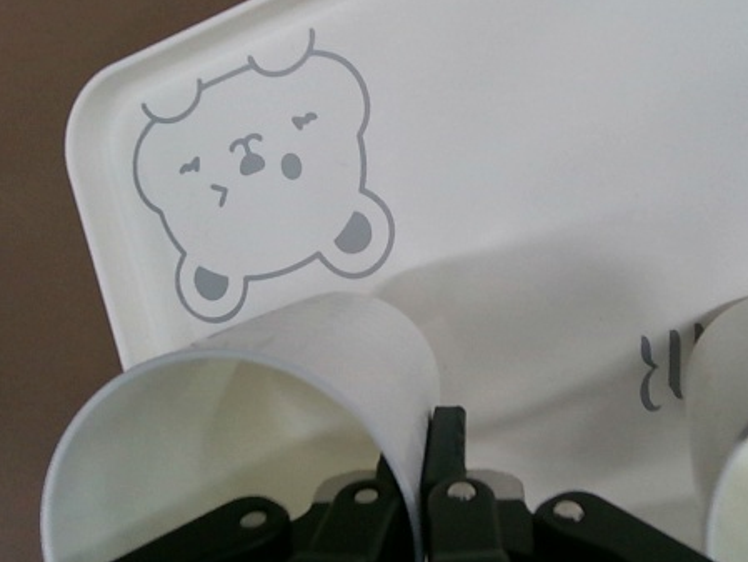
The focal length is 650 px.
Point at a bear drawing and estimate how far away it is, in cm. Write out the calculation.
Pixel: (259, 187)
Edge pixels: (226, 72), (301, 270)
Span in the image = √((301 − 226)² + (270 − 72)²) = 212 px
Physical span ≈ 8.0 cm
Depth = focal length × physical span ÷ span in the image = 650 × 8.0 ÷ 212 = 24.5 cm
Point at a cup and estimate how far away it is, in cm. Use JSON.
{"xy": [319, 372], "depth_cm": 12.0}
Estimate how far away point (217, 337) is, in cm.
13.9
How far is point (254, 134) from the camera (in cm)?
23.9
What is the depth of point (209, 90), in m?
0.243
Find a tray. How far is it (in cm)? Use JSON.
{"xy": [683, 54], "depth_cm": 19.8}
